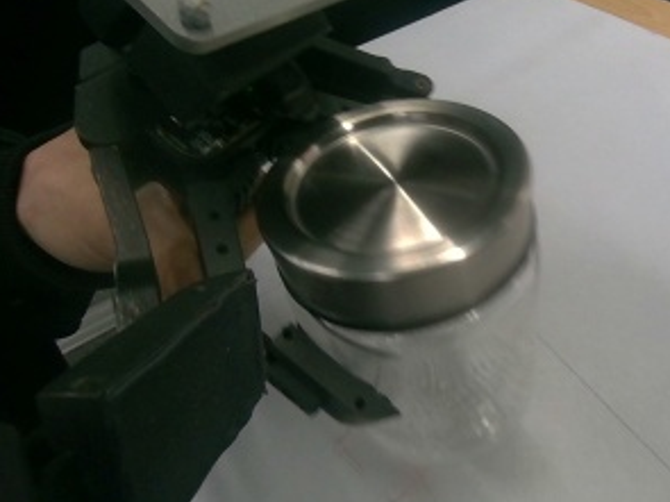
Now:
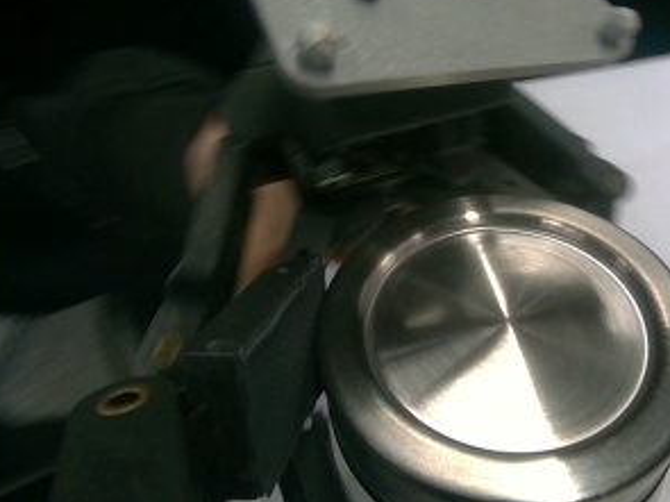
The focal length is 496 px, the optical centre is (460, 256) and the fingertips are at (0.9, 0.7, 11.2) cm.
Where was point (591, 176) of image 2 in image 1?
[402, 83]
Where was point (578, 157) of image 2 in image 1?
[385, 72]
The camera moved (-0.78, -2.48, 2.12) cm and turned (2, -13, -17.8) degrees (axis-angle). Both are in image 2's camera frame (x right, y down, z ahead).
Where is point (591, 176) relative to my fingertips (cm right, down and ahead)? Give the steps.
Match in image 1: (402, 83)
Lens distortion: small
Corrected for the turn = (402, 83) rotated by (-2, 13, 17.8) degrees = (566, 108)
Shift in y = 108 − 176 = -68 px
Pixels from centre = 108 − 256 = -148 px
Depth = (focal length × move down − pixels from centre × move ahead) / shift = (496 × (-2.48) − (-148) × 2.12) / (-68) = (-1230.08 − (-313.76)) / (-68) = -916.32 / (-68) = 13.5 cm
Right of the camera = (x − centre x) × depth / focal length = (591 − 460) × 13.5 / 496 = 3.6 cm
Down from the camera = (y − centre y) × depth / focal length = (176 − 256) × 13.5 / 496 = -2.2 cm
Offset = (right, down, depth) − fingertips = (3.6, -2.2, 13.5) − (0.9, 0.7, 11.2) = (2.7, -2.9, 2.3) cm
If I closed now, would that point be between the fingertips? no
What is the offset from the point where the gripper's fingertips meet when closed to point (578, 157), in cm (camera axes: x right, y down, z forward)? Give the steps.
Match in image 1: (385, 72)
Lens distortion: small
Corrected for the turn = (385, 72) rotated by (-2, 13, 17.8) degrees = (553, 94)
Shift in y = 94 − 157 = -63 px
Pixels from centre = 94 − 256 = -162 px
Depth = (focal length × move down − pixels from centre × move ahead) / shift = (496 × (-2.48) − (-162) × 2.12) / (-63) = (-1230.08 − (-343.44)) / (-63) = -886.64 / (-63) = 14.1 cm
Right of the camera = (x − centre x) × depth / focal length = (578 − 460) × 14.1 / 496 = 3.4 cm
Down from the camera = (y − centre y) × depth / focal length = (157 − 256) × 14.1 / 496 = -2.8 cm
Offset = (right, down, depth) − fingertips = (3.4, -2.8, 14.1) − (0.9, 0.7, 11.2) = (2.5, -3.5, 2.9) cm
If I closed now, would that point be between the fingertips? no
